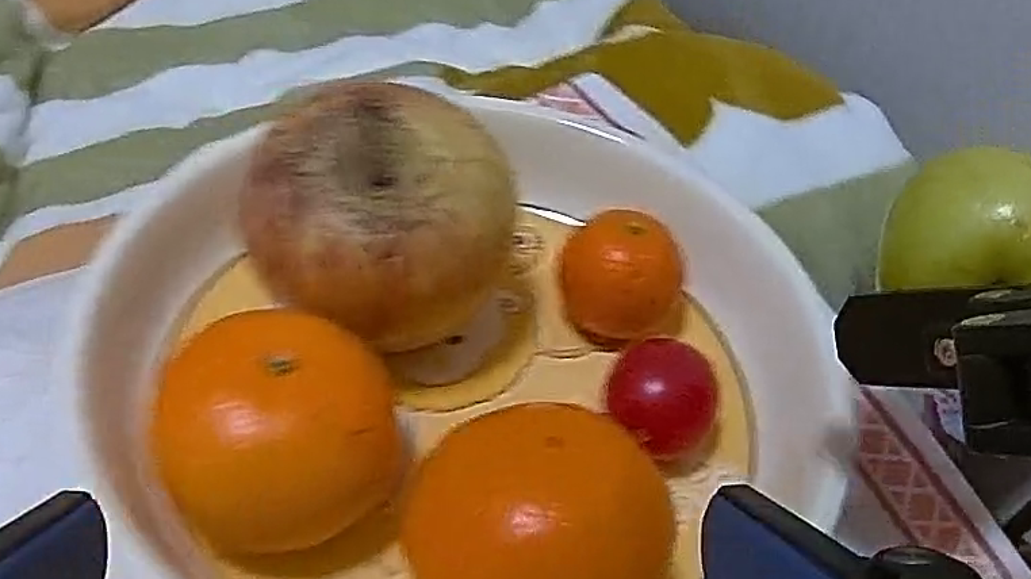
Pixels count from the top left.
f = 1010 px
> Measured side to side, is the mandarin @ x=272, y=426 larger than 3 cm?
Yes.
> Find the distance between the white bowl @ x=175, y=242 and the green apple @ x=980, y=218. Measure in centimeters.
Approx. 20.8 cm.
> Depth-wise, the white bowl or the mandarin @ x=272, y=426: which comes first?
The mandarin.
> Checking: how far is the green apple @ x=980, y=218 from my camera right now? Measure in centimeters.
Approx. 17.7 cm.
